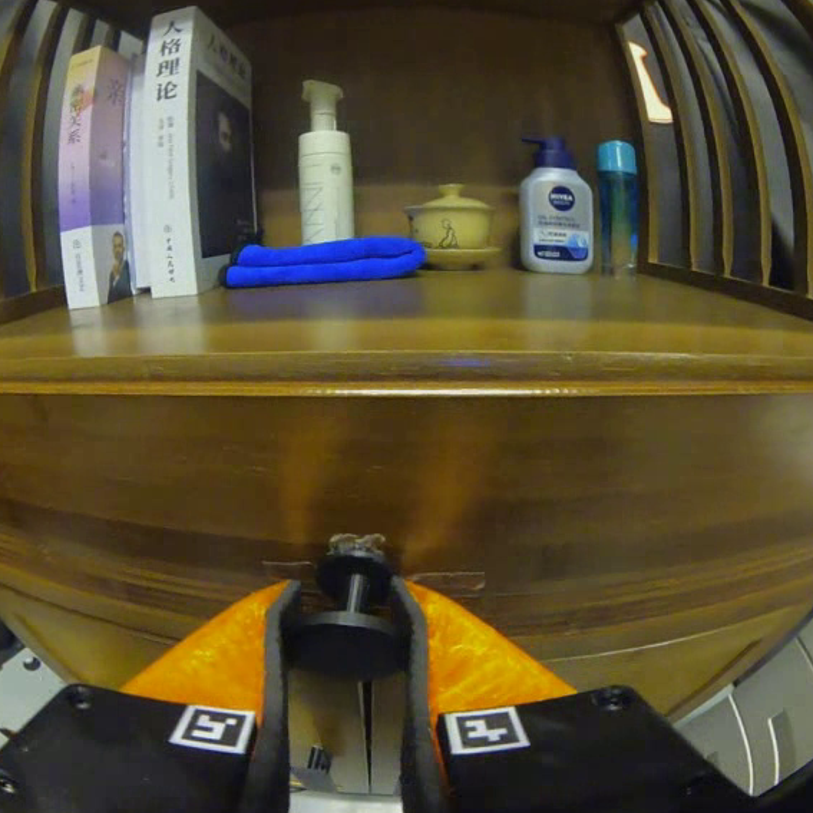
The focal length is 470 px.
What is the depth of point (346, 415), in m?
0.123
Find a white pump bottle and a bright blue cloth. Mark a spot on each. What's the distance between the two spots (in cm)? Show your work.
White pump bottle: pixel (324, 157), depth ~ 31.0 cm
Bright blue cloth: pixel (376, 267), depth ~ 28.9 cm
Gap in the image plane ~ 12.0 cm
Depth gap = 31.0 - 28.9 = 2.1 cm
Straight-line distance = sqrt(gap in the image plane**2 + depth gap**2) = sqrt(12.0**2 + 2.1**2) = 12.2 cm
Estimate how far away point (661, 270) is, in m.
0.354
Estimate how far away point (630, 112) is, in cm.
33.1
